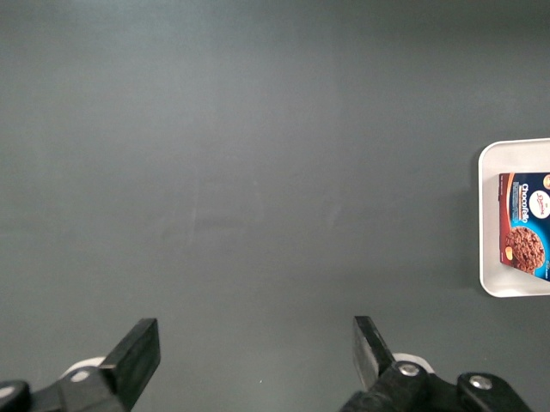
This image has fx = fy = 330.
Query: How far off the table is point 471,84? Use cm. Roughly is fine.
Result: 0 centimeters
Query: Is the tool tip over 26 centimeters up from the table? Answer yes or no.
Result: yes
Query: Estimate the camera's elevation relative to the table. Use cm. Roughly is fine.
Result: 58 centimeters
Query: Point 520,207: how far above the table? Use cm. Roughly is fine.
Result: 5 centimeters
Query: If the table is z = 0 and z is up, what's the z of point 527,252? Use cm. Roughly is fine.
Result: 6 centimeters
